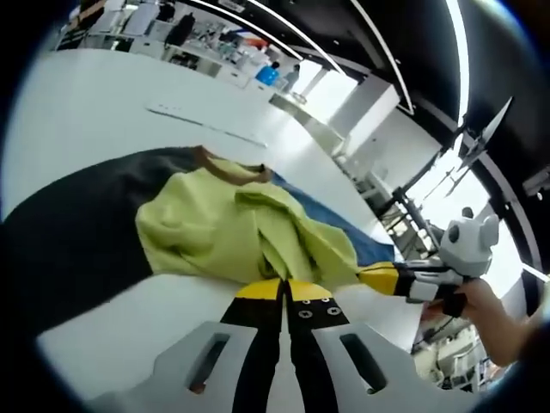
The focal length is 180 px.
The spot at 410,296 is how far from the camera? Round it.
around 15 cm
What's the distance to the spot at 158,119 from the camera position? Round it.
around 24 cm
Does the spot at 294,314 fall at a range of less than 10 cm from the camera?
yes
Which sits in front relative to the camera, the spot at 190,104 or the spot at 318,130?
the spot at 190,104
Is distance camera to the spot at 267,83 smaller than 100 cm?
no
